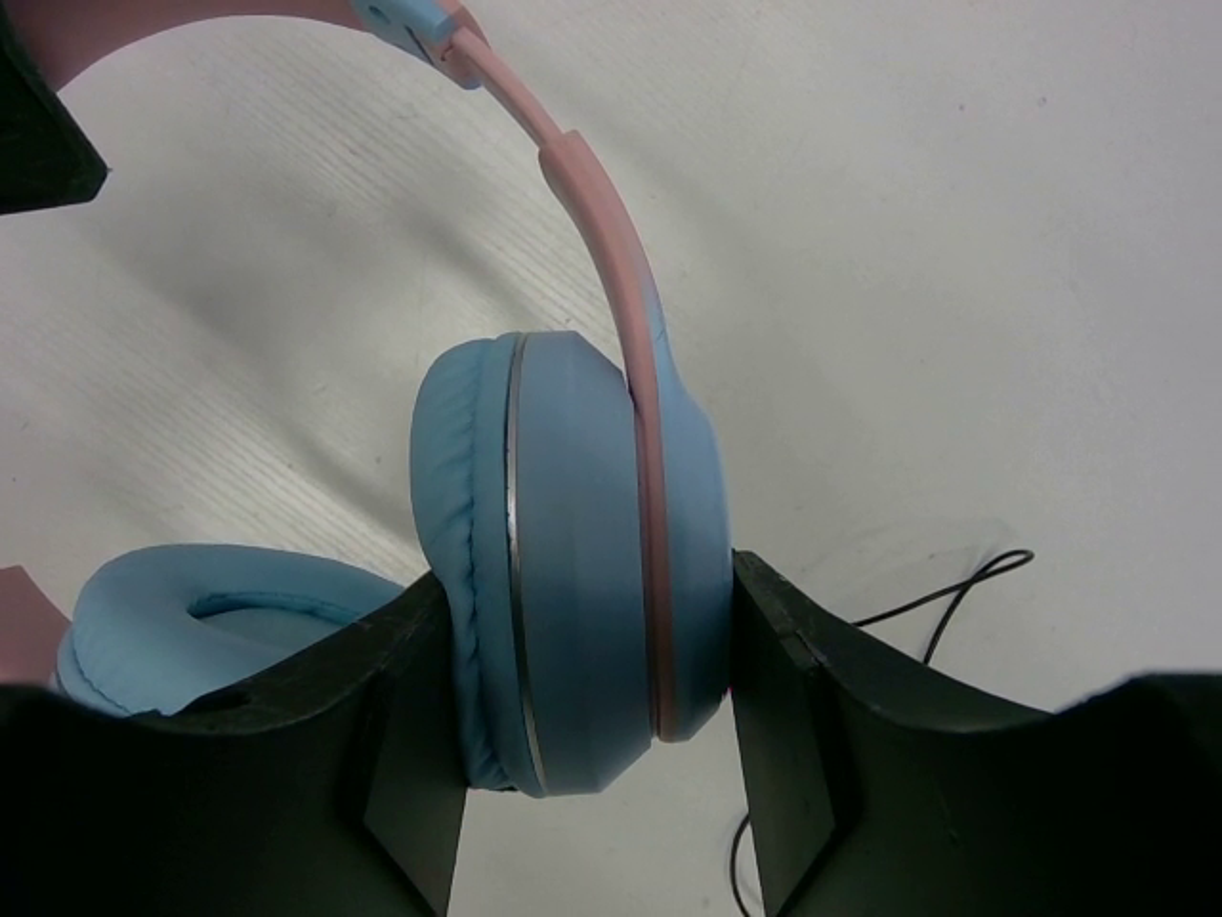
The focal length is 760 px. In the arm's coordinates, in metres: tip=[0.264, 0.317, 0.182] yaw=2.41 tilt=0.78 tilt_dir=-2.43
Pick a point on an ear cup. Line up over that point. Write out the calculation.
Ear cup: pixel (176, 621)
Going straight down, the gripper lands at: (604, 560)
Error right in the image: about -0.083 m
Error up in the image: about -0.010 m
Image right, in the arm's axes = (cos(yaw), sin(yaw)) = (cos(2.41), sin(2.41)) = (-0.744, 0.668)
Image up, in the arm's axes = (-sin(yaw), cos(yaw)) = (-0.668, -0.744)
Move = error right * image right + error up * image up = -0.083 * (-0.744, 0.668) + (-0.010) * (-0.668, -0.744) = (0.068, -0.048) m
Goal = tip + move = (0.264, 0.317) + (0.068, -0.048) = (0.332, 0.269) m
Length of the move = sqrt(0.068^2 + (-0.048)^2) = 0.083 m
Already lined up (within 0.02 m)? 0.083 >= 0.02, so no
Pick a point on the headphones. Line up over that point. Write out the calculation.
Headphones: pixel (569, 495)
Going straight down, the gripper lands at: (604, 560)
Error right in the image: about -0.009 m
Error up in the image: about 0.017 m
Image right, in the arm's axes = (cos(yaw), sin(yaw)) = (cos(2.41), sin(2.41)) = (-0.744, 0.668)
Image up, in the arm's axes = (-sin(yaw), cos(yaw)) = (-0.668, -0.744)
Move = error right * image right + error up * image up = -0.009 * (-0.744, 0.668) + 0.017 * (-0.668, -0.744) = (-0.005, -0.019) m
Goal = tip + move = (0.264, 0.317) + (-0.005, -0.019) = (0.259, 0.298) m
Length of the move = sqrt((-0.005)^2 + (-0.019)^2) = 0.01965 m
Already lined up (within 0.02 m)? 0.01965 < 0.02, so yes
